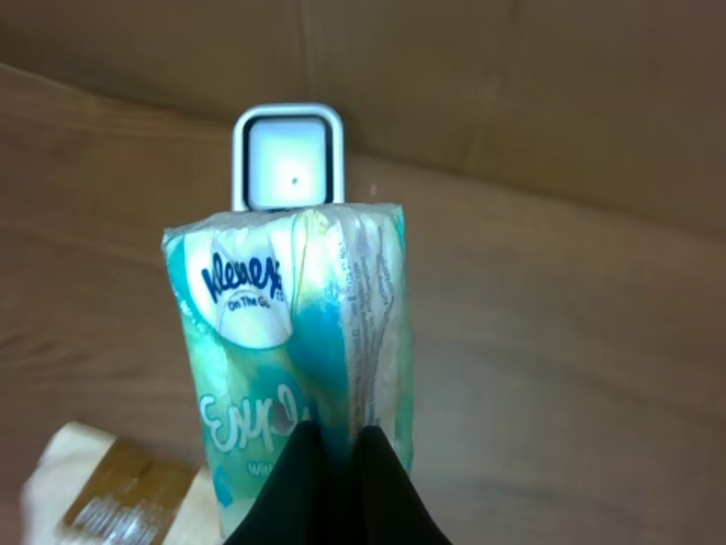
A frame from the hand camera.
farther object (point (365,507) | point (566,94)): point (566,94)
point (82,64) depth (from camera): 50 centimetres
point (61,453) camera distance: 36 centimetres
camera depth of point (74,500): 34 centimetres
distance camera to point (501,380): 40 centimetres
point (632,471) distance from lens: 38 centimetres
